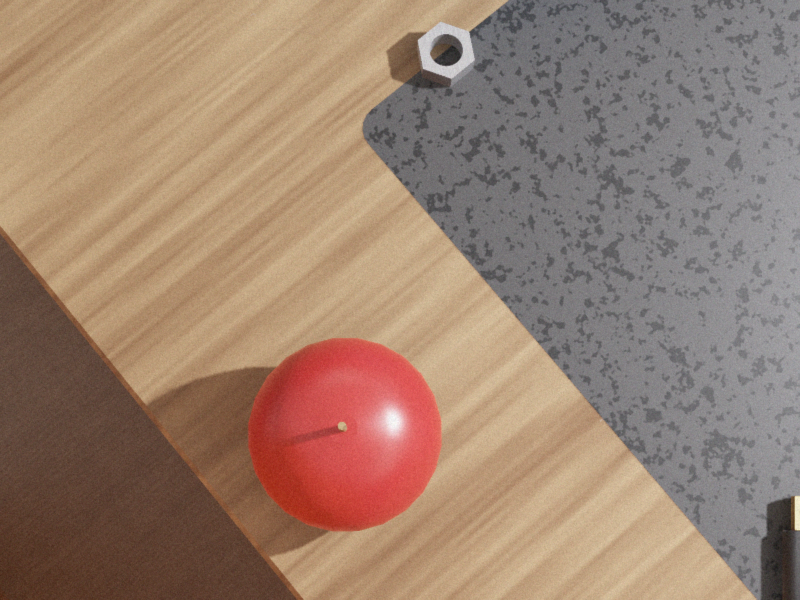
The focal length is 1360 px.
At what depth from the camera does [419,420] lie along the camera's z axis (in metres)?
0.437

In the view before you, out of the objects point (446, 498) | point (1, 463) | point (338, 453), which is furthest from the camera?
point (1, 463)

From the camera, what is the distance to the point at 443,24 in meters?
0.501

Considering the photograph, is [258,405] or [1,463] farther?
[1,463]

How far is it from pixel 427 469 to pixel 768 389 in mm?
135

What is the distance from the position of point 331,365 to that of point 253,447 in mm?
38

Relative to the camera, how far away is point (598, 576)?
480 millimetres

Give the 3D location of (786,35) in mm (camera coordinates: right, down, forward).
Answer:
(146, -100, 513)

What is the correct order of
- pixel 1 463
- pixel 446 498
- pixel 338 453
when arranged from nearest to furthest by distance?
1. pixel 338 453
2. pixel 446 498
3. pixel 1 463

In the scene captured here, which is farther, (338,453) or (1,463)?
(1,463)

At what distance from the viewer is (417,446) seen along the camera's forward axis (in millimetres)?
436

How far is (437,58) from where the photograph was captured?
0.510 metres

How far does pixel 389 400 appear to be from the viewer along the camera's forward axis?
0.433 meters

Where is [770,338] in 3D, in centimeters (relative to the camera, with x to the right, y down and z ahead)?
(13.5, 1.4, 49.4)

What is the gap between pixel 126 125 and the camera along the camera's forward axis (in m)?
0.504

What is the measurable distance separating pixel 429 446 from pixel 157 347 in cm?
11.3

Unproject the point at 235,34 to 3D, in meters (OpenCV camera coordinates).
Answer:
(-0.062, -0.100, 0.510)

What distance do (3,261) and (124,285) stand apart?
704mm

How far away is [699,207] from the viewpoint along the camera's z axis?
0.502m

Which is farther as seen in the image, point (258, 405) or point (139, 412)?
point (139, 412)

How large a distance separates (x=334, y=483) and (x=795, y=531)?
6.55 inches

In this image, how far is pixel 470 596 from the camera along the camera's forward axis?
478mm

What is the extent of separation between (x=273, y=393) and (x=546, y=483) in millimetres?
110
